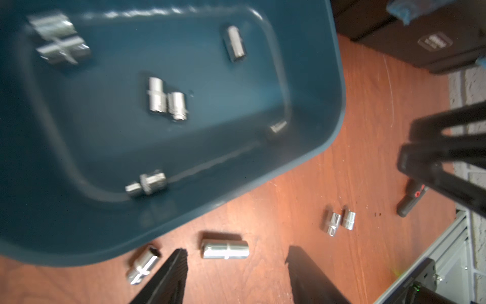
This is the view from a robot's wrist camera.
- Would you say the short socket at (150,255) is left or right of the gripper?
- left
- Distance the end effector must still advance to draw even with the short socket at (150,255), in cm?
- 2.8 cm
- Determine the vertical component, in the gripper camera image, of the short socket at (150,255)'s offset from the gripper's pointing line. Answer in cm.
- 4.6 cm down
